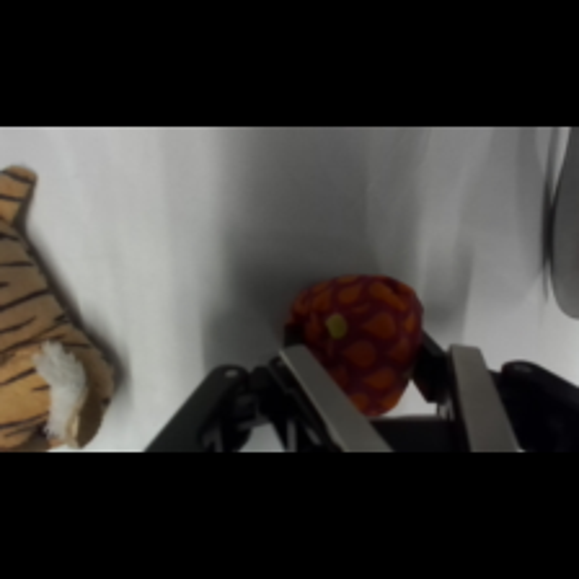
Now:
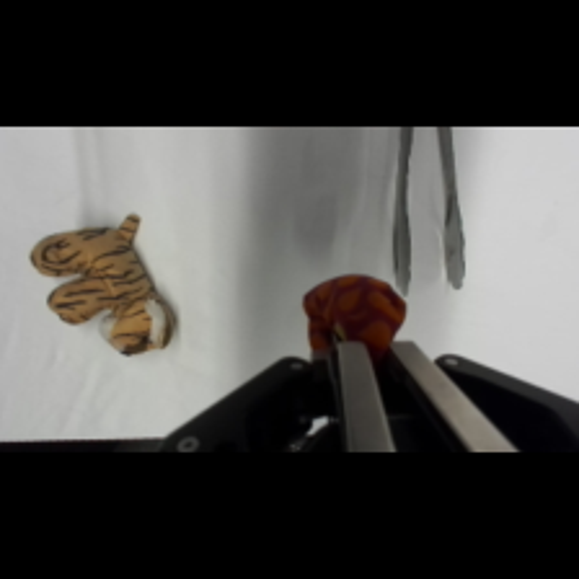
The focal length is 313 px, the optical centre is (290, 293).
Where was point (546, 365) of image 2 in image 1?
out of view
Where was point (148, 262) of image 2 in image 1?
[60, 263]
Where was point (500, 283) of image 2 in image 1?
out of view
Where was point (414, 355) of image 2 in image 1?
on the gripper
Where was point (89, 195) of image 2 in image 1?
out of view
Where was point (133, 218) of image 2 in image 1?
[18, 174]
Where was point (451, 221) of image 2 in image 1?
out of view
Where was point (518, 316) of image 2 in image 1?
out of view
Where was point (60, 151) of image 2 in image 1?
out of view
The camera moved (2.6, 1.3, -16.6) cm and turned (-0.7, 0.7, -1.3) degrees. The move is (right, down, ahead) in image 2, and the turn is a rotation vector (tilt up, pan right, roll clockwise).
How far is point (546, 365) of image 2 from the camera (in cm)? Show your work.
Match in image 1: out of view, so can't triangulate
Depth: about 38.3 cm
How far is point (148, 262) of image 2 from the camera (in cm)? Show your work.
Match in image 1: (60, 263)
Lens distortion: small
Corrected for the turn = (60, 263) rotated by (0.7, -0.7, 1.3) degrees = (55, 254)
Parallax in x = 55 - 148 = -93 px
Pixels from centre = 55 - 290 = -235 px
Depth = (focal length * move right - pixels from centre * move ahead) / parallax = (313 * 2.6 - (-235) * (-16.6)) / (-93) = (813.8 - 3901) / (-93) = -3087.2 / (-93) = 33.2 cm
